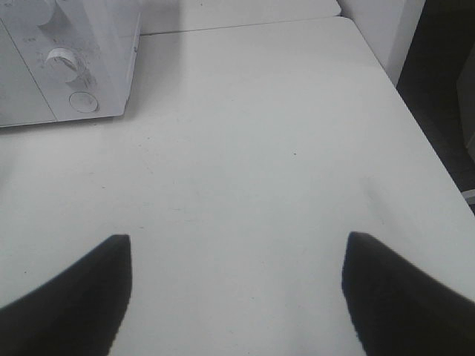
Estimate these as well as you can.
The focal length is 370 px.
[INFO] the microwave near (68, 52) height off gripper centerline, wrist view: 3.8 cm up
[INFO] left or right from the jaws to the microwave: Left
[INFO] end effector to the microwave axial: 35.9 cm
